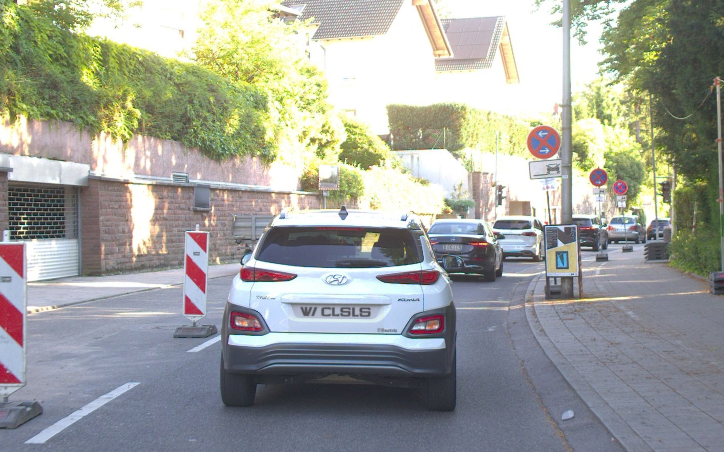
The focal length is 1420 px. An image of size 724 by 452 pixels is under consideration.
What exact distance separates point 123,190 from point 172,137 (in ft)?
19.2

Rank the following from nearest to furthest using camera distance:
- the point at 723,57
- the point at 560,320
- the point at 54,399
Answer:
1. the point at 54,399
2. the point at 560,320
3. the point at 723,57

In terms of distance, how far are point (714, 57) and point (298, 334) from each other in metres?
16.8

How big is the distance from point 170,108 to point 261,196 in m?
7.59

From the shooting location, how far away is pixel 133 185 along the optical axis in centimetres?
3493

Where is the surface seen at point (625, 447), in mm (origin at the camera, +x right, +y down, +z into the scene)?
(1720, 1432, 9267)

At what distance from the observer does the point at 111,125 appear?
35.0 m

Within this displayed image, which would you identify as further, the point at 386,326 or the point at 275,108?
the point at 275,108

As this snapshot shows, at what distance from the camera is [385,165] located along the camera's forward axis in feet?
234

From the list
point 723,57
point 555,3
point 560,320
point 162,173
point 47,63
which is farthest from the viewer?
point 555,3

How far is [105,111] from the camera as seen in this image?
34.8m

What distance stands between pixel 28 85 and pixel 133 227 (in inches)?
239

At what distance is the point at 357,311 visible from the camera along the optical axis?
33.1ft

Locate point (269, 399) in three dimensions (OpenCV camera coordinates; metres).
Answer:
(-0.69, 1.29, 10.62)

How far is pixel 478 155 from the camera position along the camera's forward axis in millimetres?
77415

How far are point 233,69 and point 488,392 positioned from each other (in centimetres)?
4051

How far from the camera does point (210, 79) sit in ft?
145

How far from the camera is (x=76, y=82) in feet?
107

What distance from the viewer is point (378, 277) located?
1020 cm

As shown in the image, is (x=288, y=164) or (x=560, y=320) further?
(x=288, y=164)

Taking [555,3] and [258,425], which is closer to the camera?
[258,425]

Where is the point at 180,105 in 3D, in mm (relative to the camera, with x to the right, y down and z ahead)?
(-5136, -3384, 40163)

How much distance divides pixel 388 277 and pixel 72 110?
23.4 m
